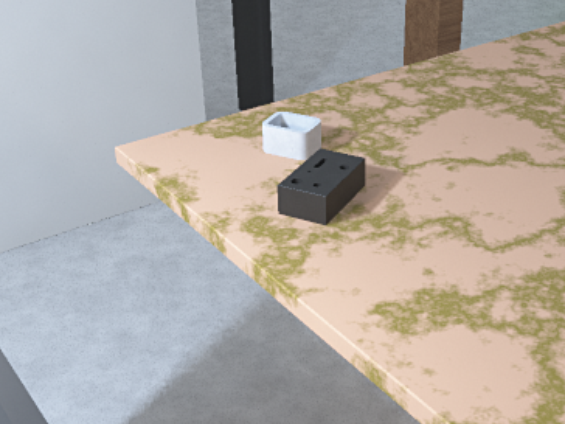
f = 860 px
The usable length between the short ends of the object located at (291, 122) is 0.064 m.
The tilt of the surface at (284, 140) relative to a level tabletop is 90°.
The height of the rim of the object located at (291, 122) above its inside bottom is 0.037 m.
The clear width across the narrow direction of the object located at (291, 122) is 0.047 m.
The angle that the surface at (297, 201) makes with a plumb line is 0°.
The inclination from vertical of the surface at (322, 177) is 89°.
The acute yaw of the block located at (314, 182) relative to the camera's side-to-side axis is 61°.
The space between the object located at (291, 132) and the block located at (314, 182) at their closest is 0.057 m.
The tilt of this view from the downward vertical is 60°.
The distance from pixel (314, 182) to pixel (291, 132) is 0.167 m.
